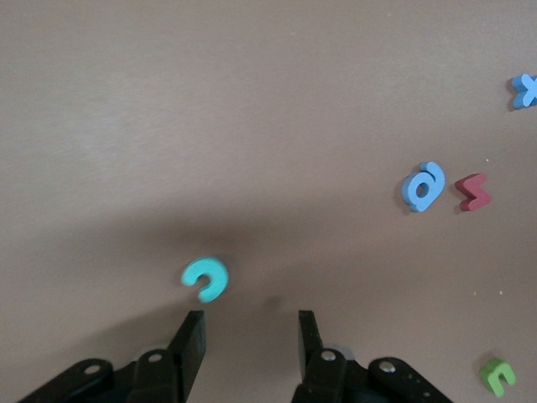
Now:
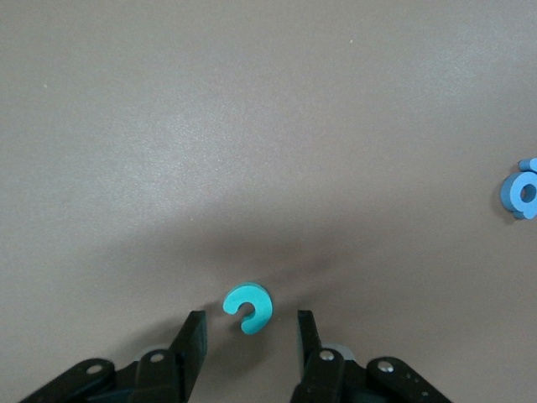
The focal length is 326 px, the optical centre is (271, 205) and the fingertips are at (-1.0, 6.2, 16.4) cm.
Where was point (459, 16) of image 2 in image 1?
[387, 30]
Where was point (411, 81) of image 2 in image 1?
[341, 78]
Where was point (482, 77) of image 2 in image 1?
[400, 86]
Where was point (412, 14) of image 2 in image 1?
[348, 20]
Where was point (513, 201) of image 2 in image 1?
[410, 196]
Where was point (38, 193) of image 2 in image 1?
out of view
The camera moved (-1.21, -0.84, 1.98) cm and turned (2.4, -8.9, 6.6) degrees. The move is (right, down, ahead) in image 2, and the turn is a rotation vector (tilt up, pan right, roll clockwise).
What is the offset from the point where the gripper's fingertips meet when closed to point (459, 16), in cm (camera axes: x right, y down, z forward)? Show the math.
Match in image 1: (387, 30)
Lens distortion: small
With the camera's turn undone = (387, 30) rotated by (-2.4, 8.9, -6.6) degrees = (423, 21)
Disparity in x = 423 − 459 = -36 px
Pixels from centre = 423 − 271 = 152 px
Depth = (focal length × move right − pixels from centre × move ahead) ÷ disparity = (326 × (-1.21) − 152 × 1.98) ÷ (-36) = (-394.46 − 300.96) ÷ (-36) = -695.42 ÷ (-36) = 19.3 cm
Right of the camera ≈ 11.3 cm
Down from the camera ≈ -11.3 cm
From the fingertips = (right, down, depth) − fingertips = (11.3, -11.3, 19.3) − (-1.0, 6.2, 16.4) = (12.3, -17.5, 2.9) cm
Between the fingers? no
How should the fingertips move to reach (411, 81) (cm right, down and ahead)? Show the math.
Match in image 1: (341, 78)
Lens distortion: small
With the camera's turn undone = (341, 78) rotated by (-2.4, 8.9, -6.6) degrees = (379, 78)
Disparity in x = 379 − 411 = -32 px
Pixels from centre = 379 − 271 = 108 px
Depth = (focal length × move right − pixels from centre × move ahead) ÷ disparity = (326 × (-1.21) − 108 × 1.98) ÷ (-32) = (-394.46 − 213.84) ÷ (-32) = -608.3 ÷ (-32) = 19.0 cm
Right of the camera ≈ 8.3 cm
Down from the camera ≈ -7.3 cm
From the fingertips = (right, down, depth) − fingertips = (8.3, -7.3, 19.0) − (-1.0, 6.2, 16.4) = (9.3, -13.5, 2.6) cm
Between the fingers? no
